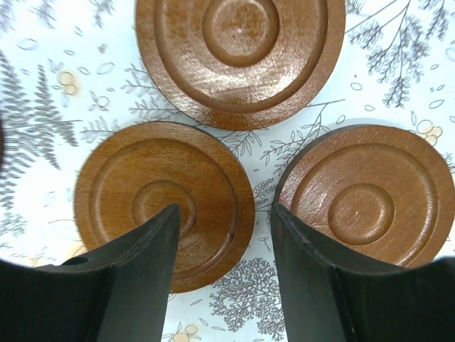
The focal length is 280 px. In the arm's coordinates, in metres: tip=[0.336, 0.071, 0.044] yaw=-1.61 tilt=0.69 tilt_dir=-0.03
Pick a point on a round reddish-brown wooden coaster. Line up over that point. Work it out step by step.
Round reddish-brown wooden coaster: at (152, 165)
Going straight down, the gripper lands at: (225, 200)
Gap right in the picture: about -0.044 m
Gap up in the picture: about 0.020 m
Picture right, in the arm's axes = (cos(yaw), sin(yaw)) = (cos(-1.61), sin(-1.61)) = (-0.039, -0.999)
Picture up, in the arm's axes = (-sin(yaw), cos(yaw)) = (0.999, -0.039)
Move = gap right * picture right + gap up * picture up = -0.044 * (-0.039, -0.999) + 0.020 * (0.999, -0.039) = (0.022, 0.043) m
Target = tip + move = (0.336, 0.071) + (0.022, 0.043) = (0.358, 0.114) m
Length of the move = sqrt(0.022^2 + 0.043^2) = 0.048 m
Lined up already (within 0.02 m)? 0.048 >= 0.02, so no
